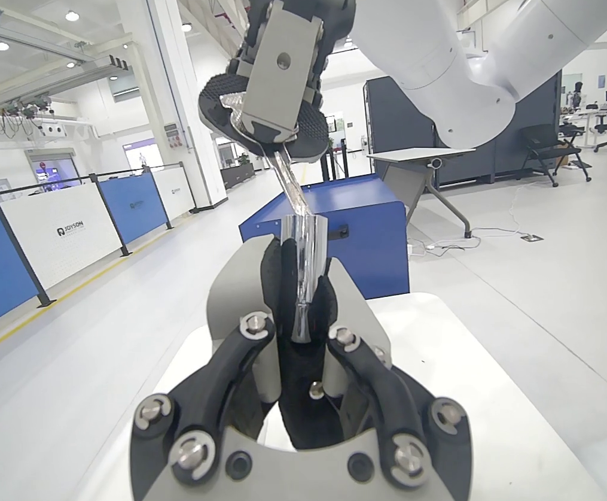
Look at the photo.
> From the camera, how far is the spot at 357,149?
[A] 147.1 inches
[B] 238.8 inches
B
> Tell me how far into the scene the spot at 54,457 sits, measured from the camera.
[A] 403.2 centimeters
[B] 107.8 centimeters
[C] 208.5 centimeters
B
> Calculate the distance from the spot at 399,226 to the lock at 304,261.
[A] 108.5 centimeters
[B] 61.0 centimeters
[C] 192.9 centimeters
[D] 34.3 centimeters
B
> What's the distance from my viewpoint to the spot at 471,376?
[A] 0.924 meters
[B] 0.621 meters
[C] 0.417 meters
C
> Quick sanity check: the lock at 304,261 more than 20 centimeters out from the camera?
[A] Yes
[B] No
B
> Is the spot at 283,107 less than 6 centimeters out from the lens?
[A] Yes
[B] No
B
